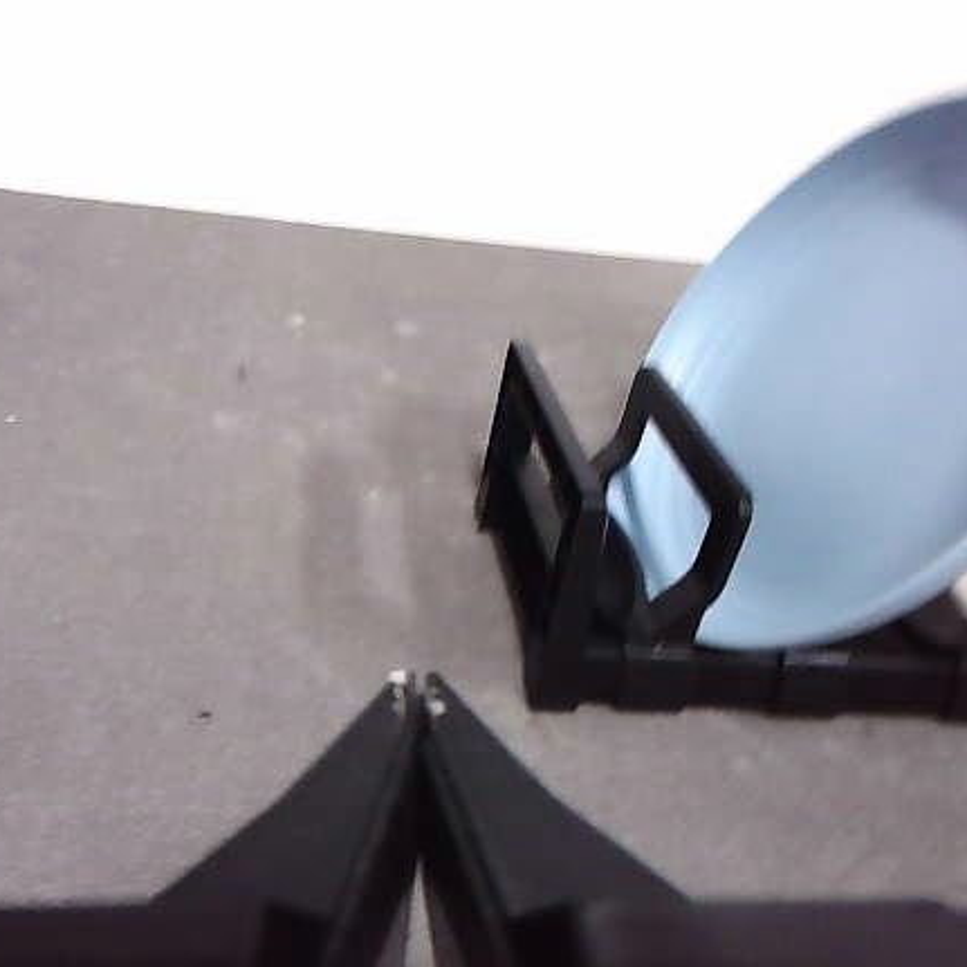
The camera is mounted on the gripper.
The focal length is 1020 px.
Measured along the approach axis, the fingertips are short of the rack seen at (624, 571) by 8.4 in.
The left-right offset of the rack seen at (624, 571) with respect to the end effector is 2.9 in right.
